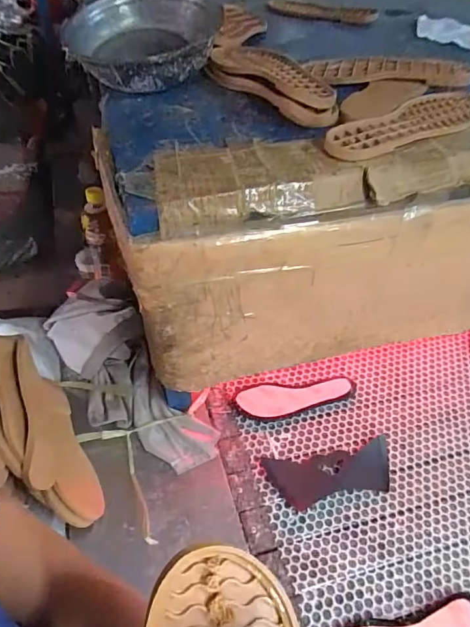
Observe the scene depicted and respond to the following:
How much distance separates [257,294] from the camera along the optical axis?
55.9 centimetres

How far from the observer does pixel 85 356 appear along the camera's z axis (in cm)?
79.8

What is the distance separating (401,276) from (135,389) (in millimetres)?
455

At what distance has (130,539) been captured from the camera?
1.926ft

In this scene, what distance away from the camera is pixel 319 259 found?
0.544m

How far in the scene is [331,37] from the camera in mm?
911

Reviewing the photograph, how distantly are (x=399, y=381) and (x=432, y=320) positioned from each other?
0.180m

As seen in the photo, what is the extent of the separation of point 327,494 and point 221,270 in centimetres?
40.3

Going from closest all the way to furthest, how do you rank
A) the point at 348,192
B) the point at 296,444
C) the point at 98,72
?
the point at 348,192, the point at 98,72, the point at 296,444

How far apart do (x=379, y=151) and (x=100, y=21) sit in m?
0.479

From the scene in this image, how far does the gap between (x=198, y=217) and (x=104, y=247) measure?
452 millimetres

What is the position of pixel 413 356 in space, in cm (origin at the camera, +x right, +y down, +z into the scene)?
(35.3, 9.0, 84.5)

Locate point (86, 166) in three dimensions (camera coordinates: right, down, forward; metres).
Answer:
(-0.431, -0.416, 1.323)

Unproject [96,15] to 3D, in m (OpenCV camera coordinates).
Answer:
(-0.205, -0.434, 0.699)

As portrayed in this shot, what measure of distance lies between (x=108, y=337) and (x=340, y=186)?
495mm

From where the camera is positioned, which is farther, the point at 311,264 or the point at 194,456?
the point at 194,456

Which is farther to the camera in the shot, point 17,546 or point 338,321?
point 338,321

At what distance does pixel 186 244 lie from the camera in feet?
1.597

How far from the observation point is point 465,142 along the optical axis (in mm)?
544

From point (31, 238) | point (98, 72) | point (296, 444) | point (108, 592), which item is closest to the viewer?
point (108, 592)

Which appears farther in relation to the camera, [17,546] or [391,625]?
[391,625]

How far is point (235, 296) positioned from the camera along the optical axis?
552 mm

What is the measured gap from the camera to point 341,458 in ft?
2.318
